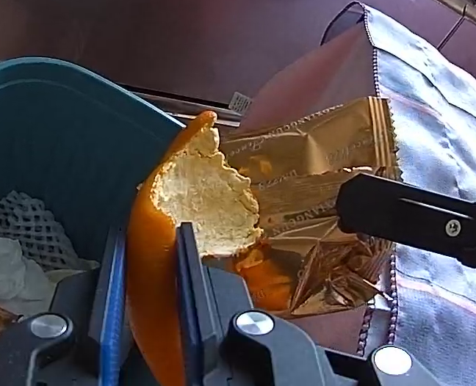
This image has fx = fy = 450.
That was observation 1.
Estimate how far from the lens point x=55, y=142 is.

~26.9 cm

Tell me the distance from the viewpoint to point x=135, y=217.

~11.4 cm

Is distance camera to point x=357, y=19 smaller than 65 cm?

yes

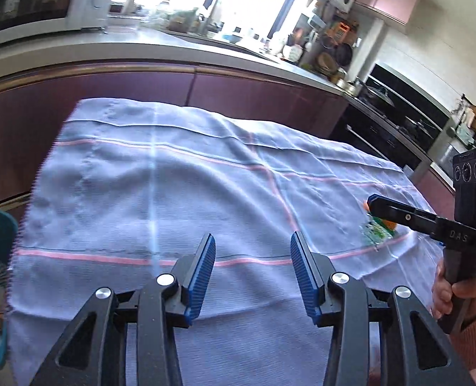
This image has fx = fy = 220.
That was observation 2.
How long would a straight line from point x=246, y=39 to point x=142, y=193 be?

~137.5 cm

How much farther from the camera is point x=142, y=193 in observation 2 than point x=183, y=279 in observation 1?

10.0 cm

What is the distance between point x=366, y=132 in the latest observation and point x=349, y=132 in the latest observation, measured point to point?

~15.4 cm

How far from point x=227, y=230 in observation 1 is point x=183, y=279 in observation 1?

~4.2 cm

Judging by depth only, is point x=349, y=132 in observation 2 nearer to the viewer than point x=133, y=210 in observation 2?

no

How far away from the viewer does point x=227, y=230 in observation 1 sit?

~13.8 cm

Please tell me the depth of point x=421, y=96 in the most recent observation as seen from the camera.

~129.3 cm

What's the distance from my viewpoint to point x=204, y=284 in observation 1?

~9.4 cm

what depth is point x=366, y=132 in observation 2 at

~147.2 cm

